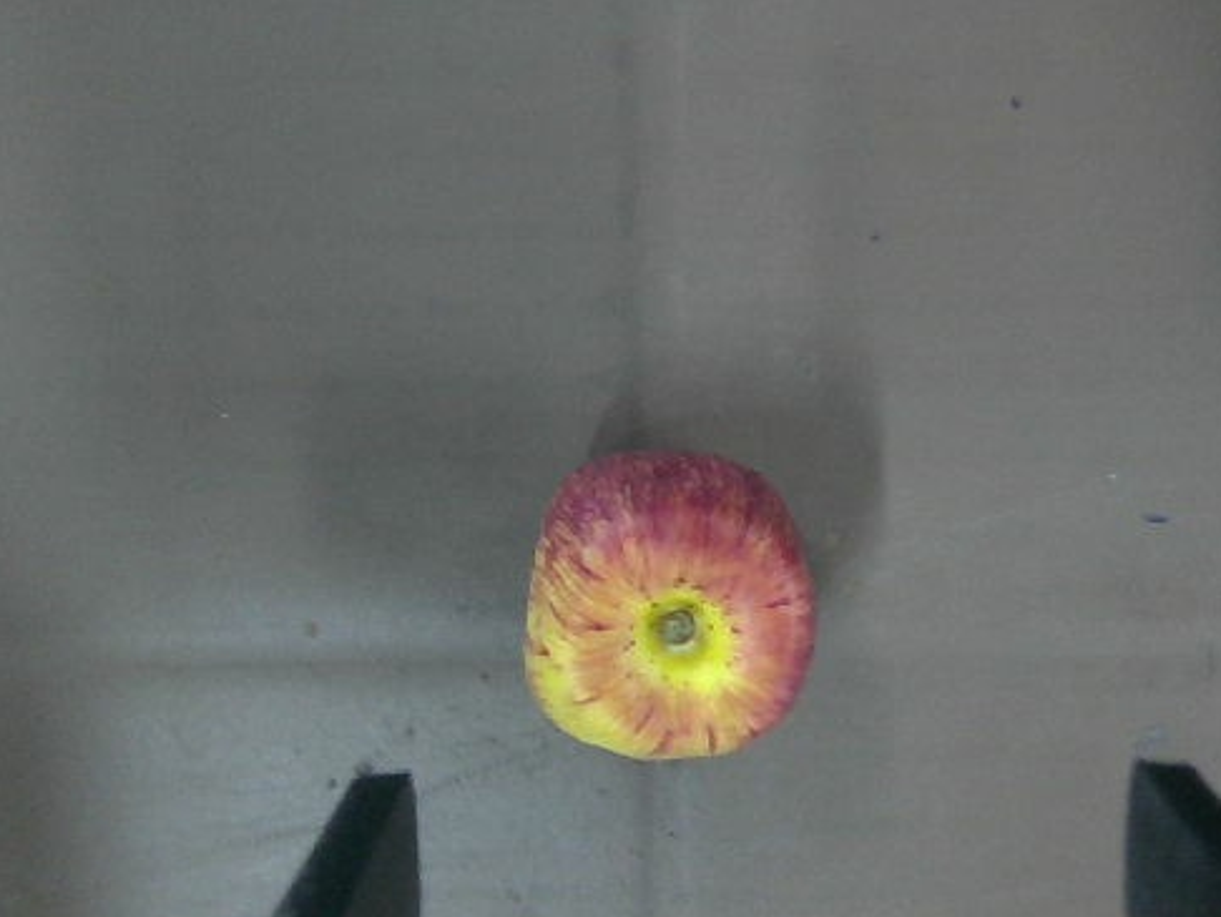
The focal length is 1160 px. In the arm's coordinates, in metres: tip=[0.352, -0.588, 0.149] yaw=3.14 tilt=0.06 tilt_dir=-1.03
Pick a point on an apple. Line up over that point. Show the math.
Apple: at (669, 606)
Spot straight below the gripper: (751, 640)
Offset right in the image ≈ -0.017 m
Offset up in the image ≈ 0.007 m
Image right, in the arm's axes = (cos(yaw), sin(yaw)) = (cos(3.14), sin(3.14)) = (-1.000, 0.002)
Image up, in the arm's axes = (-sin(yaw), cos(yaw)) = (-0.002, -1.000)
Move = offset right × image right + offset up × image up = -0.017 × (-1.000, 0.002) + 0.007 × (-0.002, -1.000) = (0.017, -0.007) m
Target = tip + move = (0.352, -0.588) + (0.017, -0.007) = (0.369, -0.595) m
Distance to move = √(0.017² + (-0.007)²) = 0.018 m
Lined up already (within 0.02 m)? 0.018 < 0.02, so yes
